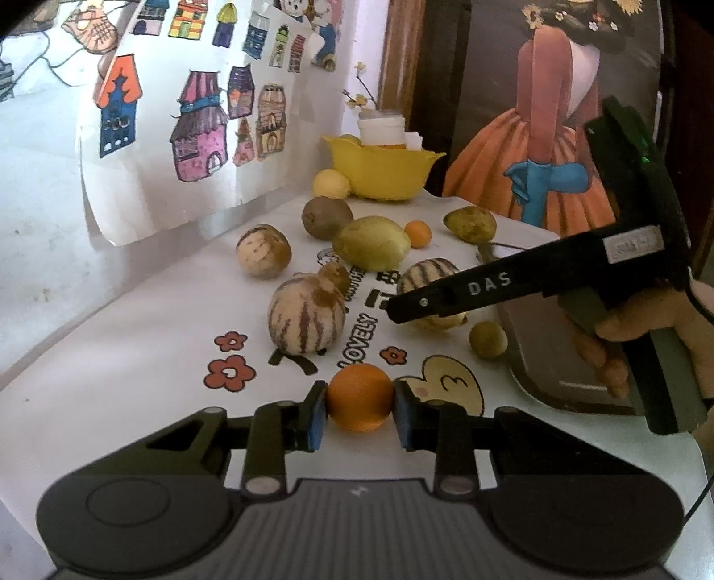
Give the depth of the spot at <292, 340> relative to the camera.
Depth: 19.0 centimeters.

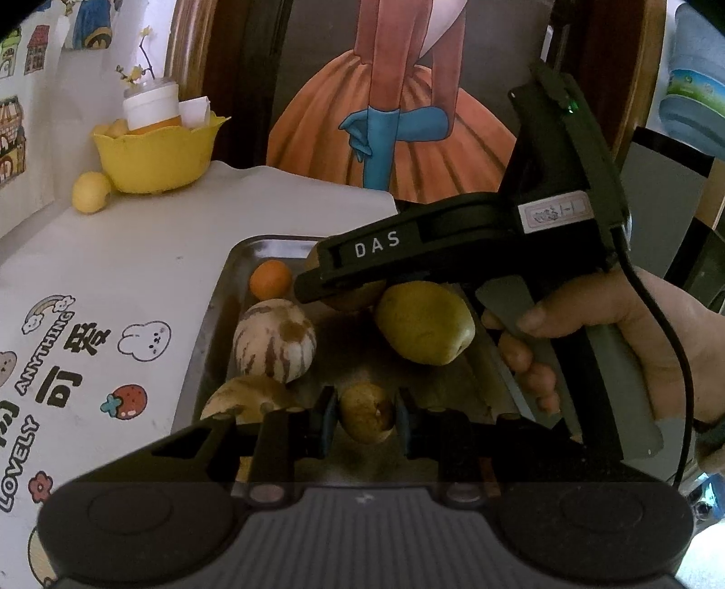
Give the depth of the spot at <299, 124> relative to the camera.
Depth: 66.8 centimeters.

